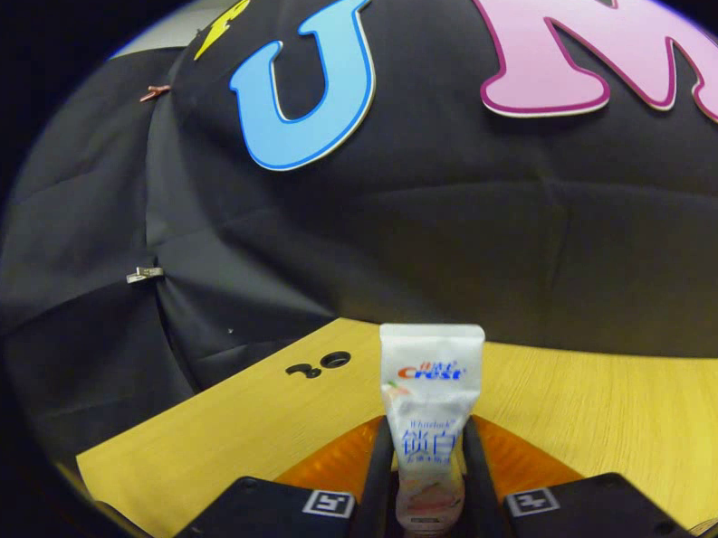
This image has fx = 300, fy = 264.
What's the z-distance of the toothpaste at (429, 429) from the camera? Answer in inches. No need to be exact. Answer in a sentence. The toothpaste at (429, 429) has a depth from the camera of 4 in.
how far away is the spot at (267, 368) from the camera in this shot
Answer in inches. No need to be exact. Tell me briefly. The spot at (267, 368) is at a depth of 19 in.
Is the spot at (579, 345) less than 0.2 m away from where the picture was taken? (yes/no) no
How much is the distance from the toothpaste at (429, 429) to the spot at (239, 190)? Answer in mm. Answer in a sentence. Measured point to point, the toothpaste at (429, 429) and the spot at (239, 190) are 561 mm apart.
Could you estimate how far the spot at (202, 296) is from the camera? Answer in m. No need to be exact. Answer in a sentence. The z-distance from the camera to the spot at (202, 296) is 0.67 m.
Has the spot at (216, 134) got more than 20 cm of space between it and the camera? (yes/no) yes
